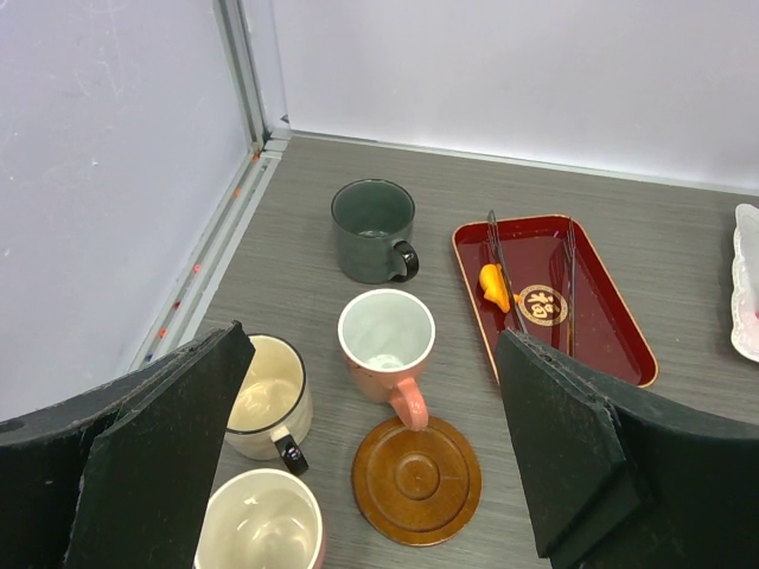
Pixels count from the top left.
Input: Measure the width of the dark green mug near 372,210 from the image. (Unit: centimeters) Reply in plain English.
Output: Close to 7.8cm.
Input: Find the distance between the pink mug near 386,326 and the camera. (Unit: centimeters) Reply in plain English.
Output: 44.1cm from the camera.
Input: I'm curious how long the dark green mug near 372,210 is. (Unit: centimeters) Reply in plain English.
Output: It's 11.5cm long.
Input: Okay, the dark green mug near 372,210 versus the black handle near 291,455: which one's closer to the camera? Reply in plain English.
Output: Should be the black handle.
